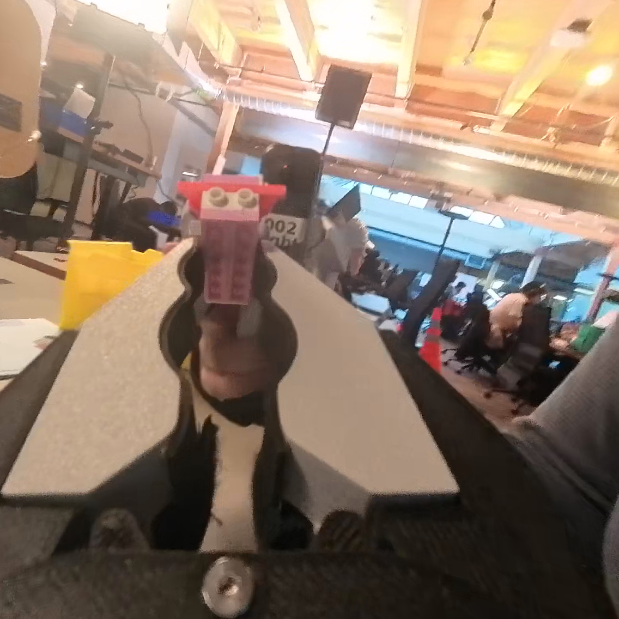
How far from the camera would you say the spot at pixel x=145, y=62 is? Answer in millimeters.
It's 899 millimeters away.

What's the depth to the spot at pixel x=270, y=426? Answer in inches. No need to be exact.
Roughly 3 inches from the viewpoint.

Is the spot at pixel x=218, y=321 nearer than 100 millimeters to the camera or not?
No

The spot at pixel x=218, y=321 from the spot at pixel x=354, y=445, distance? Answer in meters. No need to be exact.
About 0.17 meters, straight-line.

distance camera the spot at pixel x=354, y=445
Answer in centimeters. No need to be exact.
7 centimeters from the camera.

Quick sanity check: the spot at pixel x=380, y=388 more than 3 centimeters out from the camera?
Yes

